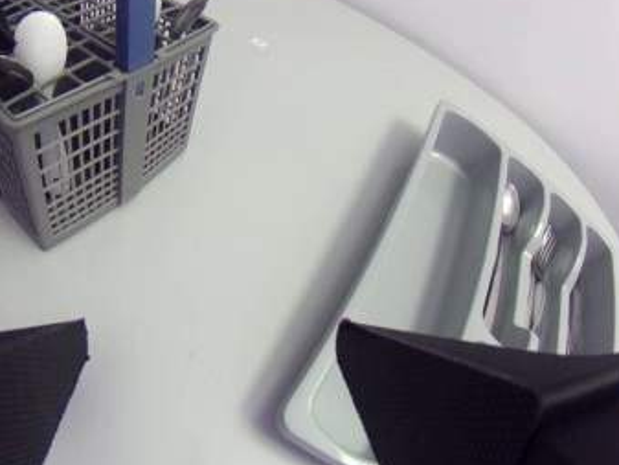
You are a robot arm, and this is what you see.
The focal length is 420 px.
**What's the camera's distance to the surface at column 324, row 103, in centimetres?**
43.0 centimetres

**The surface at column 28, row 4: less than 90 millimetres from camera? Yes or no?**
no

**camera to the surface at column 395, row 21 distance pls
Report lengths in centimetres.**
63.2 centimetres

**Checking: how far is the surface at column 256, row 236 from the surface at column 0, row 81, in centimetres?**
20.5 centimetres

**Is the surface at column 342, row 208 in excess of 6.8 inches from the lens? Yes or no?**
yes

